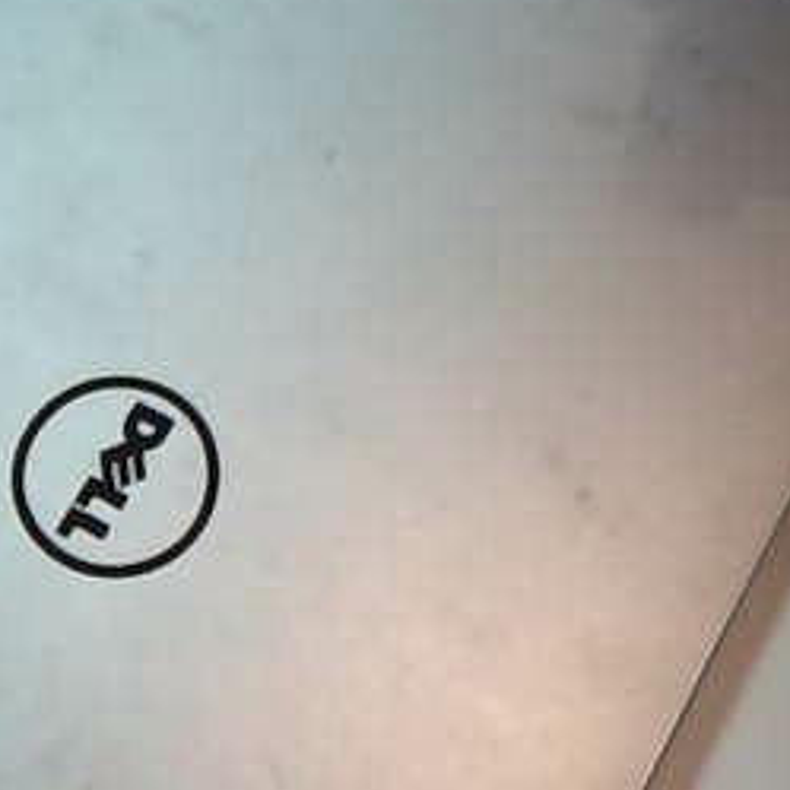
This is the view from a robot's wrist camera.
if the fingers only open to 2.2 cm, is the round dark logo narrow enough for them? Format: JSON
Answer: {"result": false}
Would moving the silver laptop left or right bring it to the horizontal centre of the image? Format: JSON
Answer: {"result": "right"}
